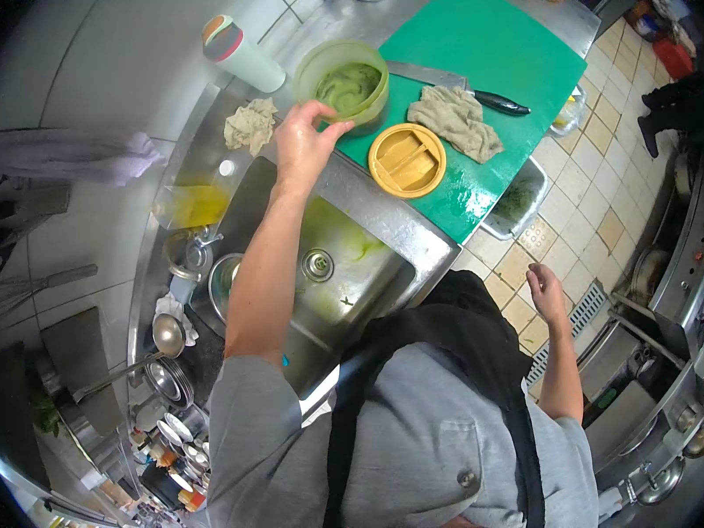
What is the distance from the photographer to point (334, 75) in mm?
390

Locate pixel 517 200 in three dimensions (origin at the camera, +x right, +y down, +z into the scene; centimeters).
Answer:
(57.0, -21.9, 79.3)

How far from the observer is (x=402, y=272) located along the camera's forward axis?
87.9cm

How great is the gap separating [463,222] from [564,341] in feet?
1.025

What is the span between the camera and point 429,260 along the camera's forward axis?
538 mm

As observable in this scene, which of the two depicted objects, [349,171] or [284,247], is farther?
[349,171]

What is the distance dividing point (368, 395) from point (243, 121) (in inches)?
23.32

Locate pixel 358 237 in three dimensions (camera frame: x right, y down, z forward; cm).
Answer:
(2.2, -8.9, 92.0)

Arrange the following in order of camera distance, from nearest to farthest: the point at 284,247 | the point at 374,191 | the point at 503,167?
the point at 284,247 → the point at 503,167 → the point at 374,191

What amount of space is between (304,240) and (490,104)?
0.764m

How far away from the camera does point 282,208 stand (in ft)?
1.063

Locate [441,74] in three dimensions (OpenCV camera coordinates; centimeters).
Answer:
(17.5, -37.8, 42.0)

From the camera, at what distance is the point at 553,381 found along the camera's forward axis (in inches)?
13.96

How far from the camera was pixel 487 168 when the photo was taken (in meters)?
0.442

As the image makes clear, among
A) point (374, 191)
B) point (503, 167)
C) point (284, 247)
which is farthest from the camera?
point (374, 191)

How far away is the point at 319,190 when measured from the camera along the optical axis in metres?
0.570

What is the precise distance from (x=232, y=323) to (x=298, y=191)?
184mm

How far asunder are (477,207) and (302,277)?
0.695 m

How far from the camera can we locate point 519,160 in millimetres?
424

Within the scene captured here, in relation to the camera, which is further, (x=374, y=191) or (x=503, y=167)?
(x=374, y=191)

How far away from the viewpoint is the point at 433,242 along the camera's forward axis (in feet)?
1.742

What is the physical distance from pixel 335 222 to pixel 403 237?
1.457 feet
